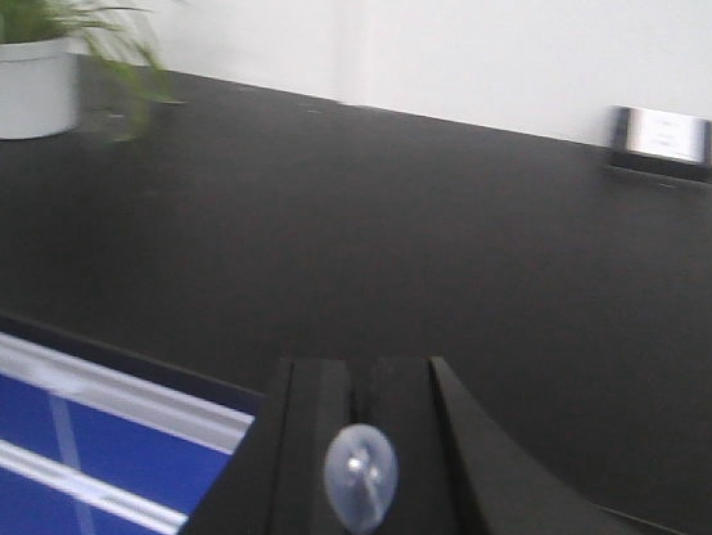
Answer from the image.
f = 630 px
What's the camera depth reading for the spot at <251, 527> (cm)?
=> 7.6cm.
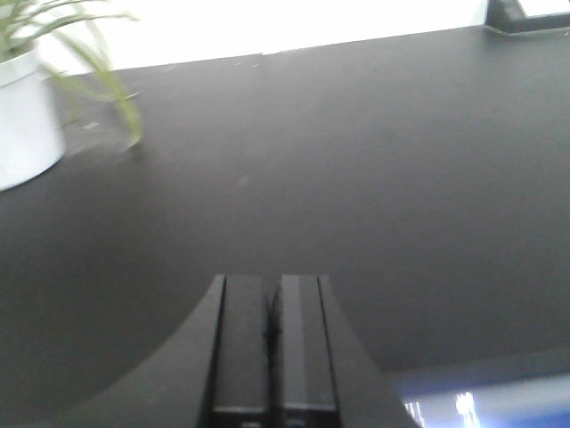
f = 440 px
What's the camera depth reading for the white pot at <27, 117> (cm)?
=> 47.4cm.
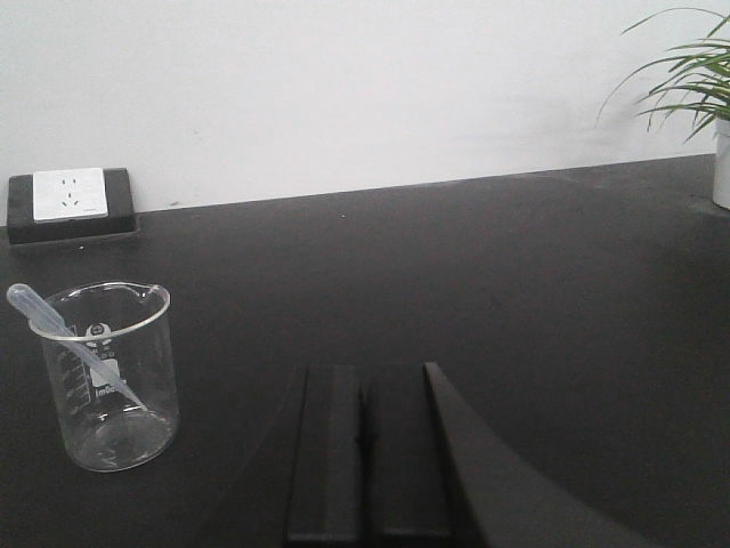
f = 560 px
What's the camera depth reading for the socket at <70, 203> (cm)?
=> 71.9cm.
